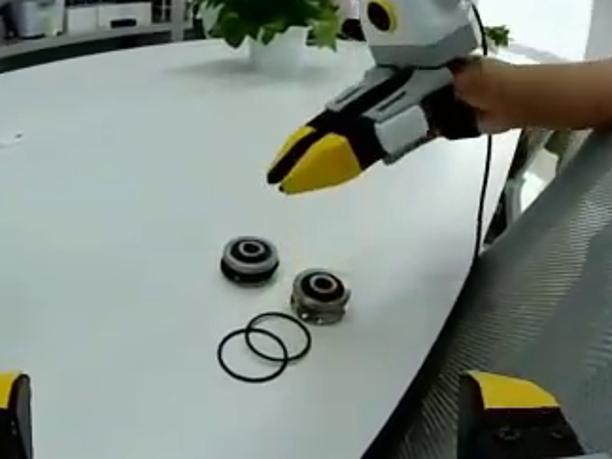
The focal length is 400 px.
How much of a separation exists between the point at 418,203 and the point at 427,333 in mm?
201

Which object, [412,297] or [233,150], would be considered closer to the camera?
[412,297]

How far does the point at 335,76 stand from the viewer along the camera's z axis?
0.985m

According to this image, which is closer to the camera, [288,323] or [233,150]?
[288,323]

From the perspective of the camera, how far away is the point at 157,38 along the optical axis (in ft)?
8.527

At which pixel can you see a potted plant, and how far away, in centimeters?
[269, 0], 80.8 centimeters

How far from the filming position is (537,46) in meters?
4.404

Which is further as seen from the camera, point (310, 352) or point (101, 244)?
point (101, 244)

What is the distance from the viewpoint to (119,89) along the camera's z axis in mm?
714

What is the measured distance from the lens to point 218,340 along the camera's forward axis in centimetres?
25.1

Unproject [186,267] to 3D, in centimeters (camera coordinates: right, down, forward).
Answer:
(-9.4, 3.1, 30.6)

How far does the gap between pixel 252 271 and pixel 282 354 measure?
69 millimetres

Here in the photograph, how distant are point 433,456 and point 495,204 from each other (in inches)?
14.16

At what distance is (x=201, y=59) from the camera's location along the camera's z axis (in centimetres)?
102.9

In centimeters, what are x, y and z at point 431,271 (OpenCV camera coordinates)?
(11.2, 3.8, 34.4)

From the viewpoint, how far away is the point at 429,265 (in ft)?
1.151

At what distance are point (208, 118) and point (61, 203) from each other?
0.309 metres

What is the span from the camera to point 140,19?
2288 millimetres
